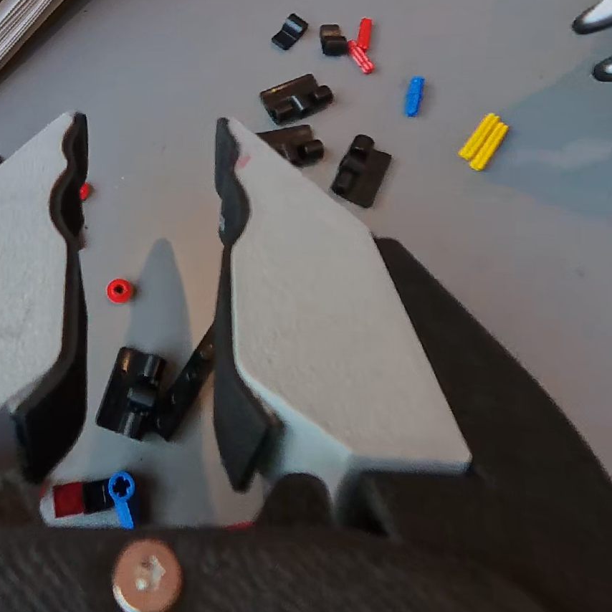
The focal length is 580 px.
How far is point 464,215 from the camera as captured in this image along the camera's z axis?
9.00 inches

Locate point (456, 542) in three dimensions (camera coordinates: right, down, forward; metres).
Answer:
(0.012, 0.021, 0.068)

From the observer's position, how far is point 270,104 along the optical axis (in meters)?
0.211

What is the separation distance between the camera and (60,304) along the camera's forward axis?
0.253ft

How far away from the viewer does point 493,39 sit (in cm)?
25.2

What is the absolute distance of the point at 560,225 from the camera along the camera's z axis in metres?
0.239

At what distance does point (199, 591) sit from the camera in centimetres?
5.5

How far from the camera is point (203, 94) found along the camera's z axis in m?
0.208

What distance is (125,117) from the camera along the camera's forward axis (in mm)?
197

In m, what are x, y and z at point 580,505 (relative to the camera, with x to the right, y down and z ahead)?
(0.025, 0.018, 0.074)

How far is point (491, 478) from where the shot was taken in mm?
74
